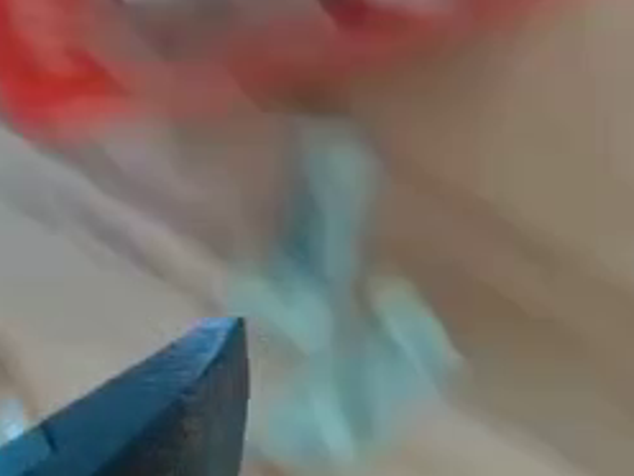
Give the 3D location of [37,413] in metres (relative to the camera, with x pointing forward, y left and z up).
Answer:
(0.256, 0.081, -0.051)

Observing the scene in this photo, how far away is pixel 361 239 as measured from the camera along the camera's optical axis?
232mm

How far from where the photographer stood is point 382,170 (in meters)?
0.229

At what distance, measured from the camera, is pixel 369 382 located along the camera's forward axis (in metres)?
0.235

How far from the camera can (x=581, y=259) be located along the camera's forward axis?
0.221 meters

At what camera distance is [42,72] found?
0.191 meters

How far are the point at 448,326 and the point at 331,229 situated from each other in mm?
42

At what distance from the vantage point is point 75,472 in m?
0.069

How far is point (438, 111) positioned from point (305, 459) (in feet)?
0.345

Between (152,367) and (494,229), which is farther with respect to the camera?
(494,229)

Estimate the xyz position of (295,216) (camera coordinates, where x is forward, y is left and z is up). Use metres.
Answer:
(0.235, 0.005, 0.006)

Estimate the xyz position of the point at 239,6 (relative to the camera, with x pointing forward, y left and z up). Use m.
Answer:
(0.207, 0.019, 0.057)

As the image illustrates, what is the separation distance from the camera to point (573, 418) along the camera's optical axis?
0.739ft

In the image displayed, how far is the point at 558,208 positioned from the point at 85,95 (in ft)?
0.403

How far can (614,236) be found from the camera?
0.218 m

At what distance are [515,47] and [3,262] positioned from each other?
0.159 meters

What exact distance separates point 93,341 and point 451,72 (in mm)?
129

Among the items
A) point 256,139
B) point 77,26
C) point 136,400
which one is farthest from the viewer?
point 256,139

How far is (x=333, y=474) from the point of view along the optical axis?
9.45 inches

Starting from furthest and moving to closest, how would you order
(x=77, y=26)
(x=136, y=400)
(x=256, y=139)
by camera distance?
(x=256, y=139)
(x=77, y=26)
(x=136, y=400)

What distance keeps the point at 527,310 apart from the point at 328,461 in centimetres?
7.1

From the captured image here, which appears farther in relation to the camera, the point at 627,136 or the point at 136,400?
the point at 627,136

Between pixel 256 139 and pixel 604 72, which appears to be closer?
pixel 604 72
